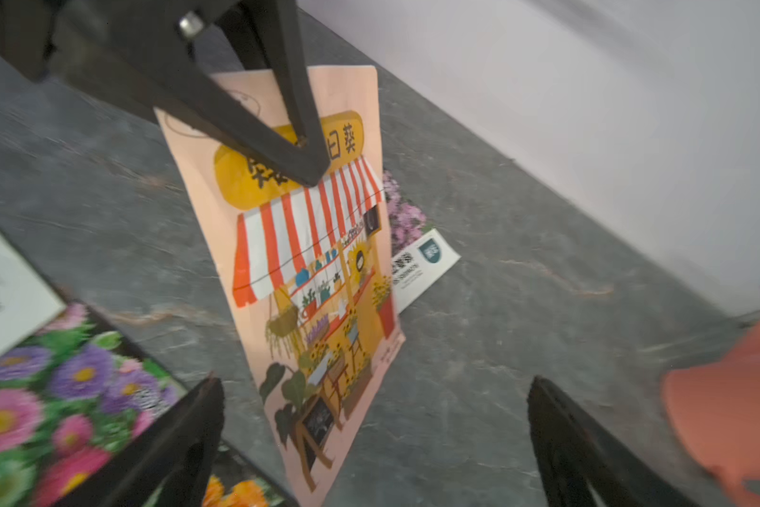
how far till the fingertips are even with the pink watering can seen at (745, 405)
(in centimeters) No need to be exact.
13

For alignment with the pink watering can seen at (745, 405), what lateral step should the arm take? (in centimeters) No need to be exact. Positive means right.
35

How far is the pink watering can seen at (745, 405) from the tool's pointing line, up or down, in the wrist camera image? (in centimeters) No need to be exact. Use signs: + is up.
-19

